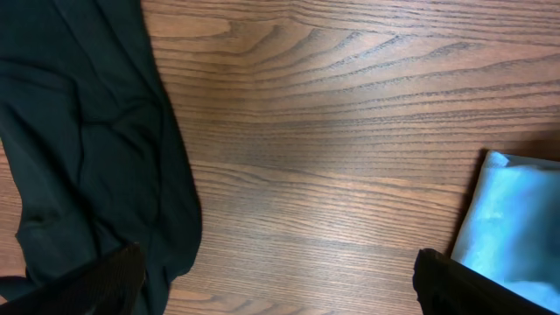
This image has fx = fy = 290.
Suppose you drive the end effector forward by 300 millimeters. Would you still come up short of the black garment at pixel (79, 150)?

no

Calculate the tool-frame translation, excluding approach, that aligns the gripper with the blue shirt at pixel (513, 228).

204 millimeters to the right; 92 millimeters down

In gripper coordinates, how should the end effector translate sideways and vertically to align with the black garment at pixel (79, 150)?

186 millimeters to the left; 35 millimeters down

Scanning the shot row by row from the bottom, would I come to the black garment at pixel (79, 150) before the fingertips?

no

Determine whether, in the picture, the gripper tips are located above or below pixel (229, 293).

above

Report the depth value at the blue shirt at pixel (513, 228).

247 millimeters

